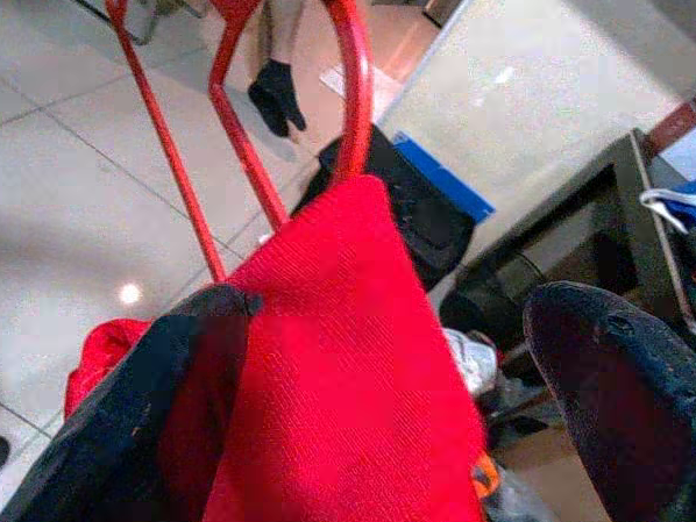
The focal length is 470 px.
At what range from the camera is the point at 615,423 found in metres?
0.07

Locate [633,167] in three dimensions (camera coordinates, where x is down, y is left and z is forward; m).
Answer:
(-0.202, -0.618, 0.994)

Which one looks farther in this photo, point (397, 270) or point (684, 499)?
point (397, 270)

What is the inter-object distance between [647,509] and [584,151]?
1340mm

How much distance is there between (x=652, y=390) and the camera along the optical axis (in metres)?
0.07

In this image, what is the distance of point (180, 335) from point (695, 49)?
1.32m

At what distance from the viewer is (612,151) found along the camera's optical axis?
3.694 ft

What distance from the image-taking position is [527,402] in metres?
0.88

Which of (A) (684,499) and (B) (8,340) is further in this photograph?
(B) (8,340)

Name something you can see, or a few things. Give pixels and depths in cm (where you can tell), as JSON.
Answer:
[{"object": "red cloth", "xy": [333, 364], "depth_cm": 10.4}, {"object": "hanger", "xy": [349, 85]}]

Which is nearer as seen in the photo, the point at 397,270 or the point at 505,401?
the point at 397,270

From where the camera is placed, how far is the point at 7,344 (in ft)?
2.76

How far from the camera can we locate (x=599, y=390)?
0.254 ft

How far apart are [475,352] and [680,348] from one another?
1070mm

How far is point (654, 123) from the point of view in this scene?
1.12 metres

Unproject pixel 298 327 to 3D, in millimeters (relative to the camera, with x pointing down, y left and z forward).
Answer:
(15, 11, 105)

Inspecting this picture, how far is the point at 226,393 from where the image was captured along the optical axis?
8.4 cm

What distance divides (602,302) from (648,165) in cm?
112.7
